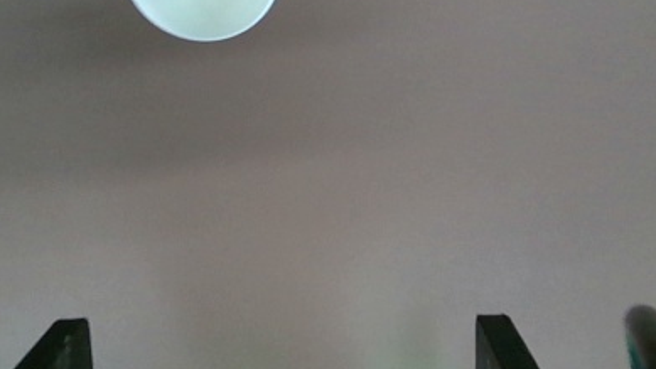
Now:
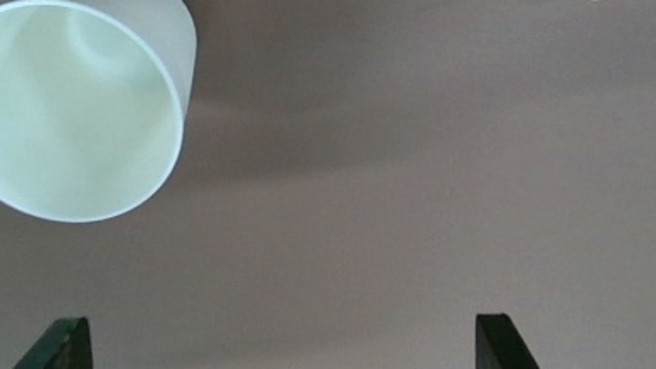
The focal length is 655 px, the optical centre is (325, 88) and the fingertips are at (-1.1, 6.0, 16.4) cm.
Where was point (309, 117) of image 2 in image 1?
out of view
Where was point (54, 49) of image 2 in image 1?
out of view
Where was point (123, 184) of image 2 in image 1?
[229, 19]
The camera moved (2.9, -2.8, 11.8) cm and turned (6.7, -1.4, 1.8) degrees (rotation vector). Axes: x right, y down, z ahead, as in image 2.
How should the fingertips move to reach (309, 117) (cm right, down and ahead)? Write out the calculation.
Same point in image 1: out of view, so can't triangulate
Estimated depth ≈ 28.9 cm
Right of the camera = (x - centre x) · depth / focal length = (309 - 325) · 28.9 / 655 = -0.7 cm
Down from the camera = (y - centre y) · depth / focal length = (117 - 88) · 28.9 / 655 = 1.3 cm
From the fingertips = (right, down, depth) - fingertips = (-0.7, 1.3, 28.9) - (-1.1, 6.0, 16.4) = (0.4, -4.7, 12.5) cm
Between the fingers? no
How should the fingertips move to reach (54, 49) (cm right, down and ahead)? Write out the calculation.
Same point in image 1: out of view, so can't triangulate
Estimated depth ≈ 26.3 cm
Right of the camera = (x - centre x) · depth / focal length = (54 - 325) · 26.3 / 655 = -10.9 cm
Down from the camera = (y - centre y) · depth / focal length = (49 - 88) · 26.3 / 655 = -1.6 cm
From the fingertips = (right, down, depth) - fingertips = (-10.9, -1.6, 26.3) - (-1.1, 6.0, 16.4) = (-9.8, -7.6, 9.9) cm
Between the fingers? no
